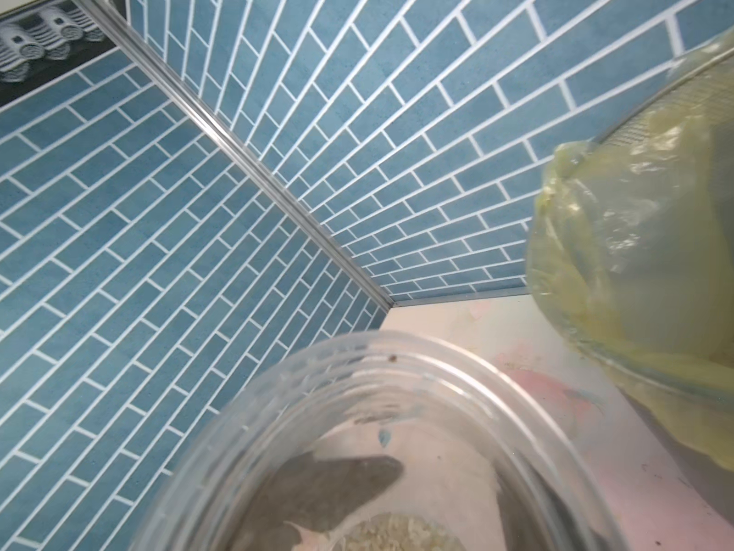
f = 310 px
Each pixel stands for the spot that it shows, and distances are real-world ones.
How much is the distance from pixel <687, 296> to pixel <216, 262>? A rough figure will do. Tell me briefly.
Estimated: 75 cm.
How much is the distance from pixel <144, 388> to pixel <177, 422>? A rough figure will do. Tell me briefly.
Estimated: 9 cm.
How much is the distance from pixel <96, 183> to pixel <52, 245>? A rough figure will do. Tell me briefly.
Estimated: 13 cm.
